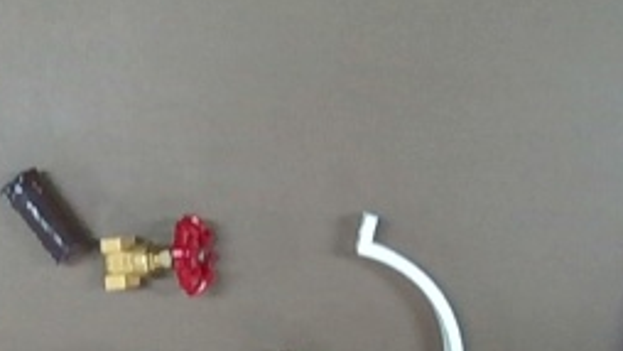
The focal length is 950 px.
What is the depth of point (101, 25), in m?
0.629
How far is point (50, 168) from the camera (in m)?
0.642
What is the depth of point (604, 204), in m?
0.627
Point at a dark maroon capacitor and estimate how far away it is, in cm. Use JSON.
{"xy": [33, 195], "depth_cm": 62.2}
